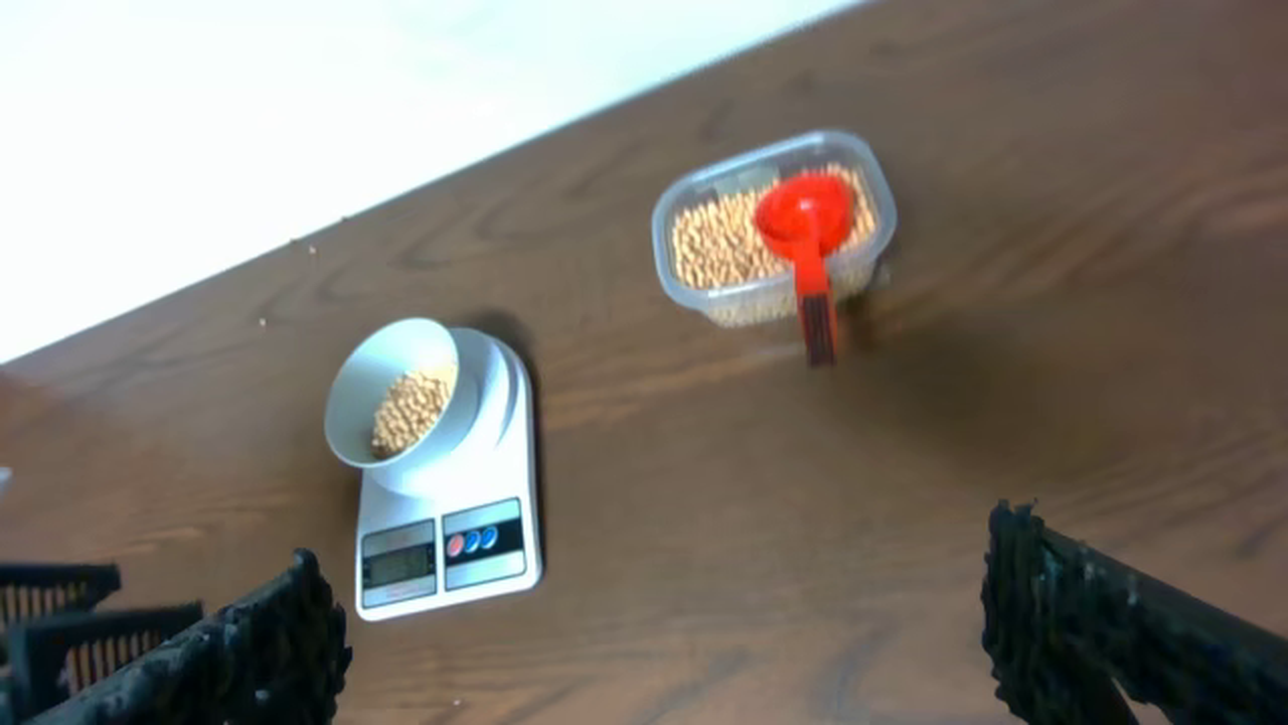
Question: Does the small white bowl measure less than 20 cm from side to side?
Answer: Yes.

Question: From the camera's point of view, which is nearer: the red plastic scoop or the small white bowl?
Answer: The nearer one is the red plastic scoop.

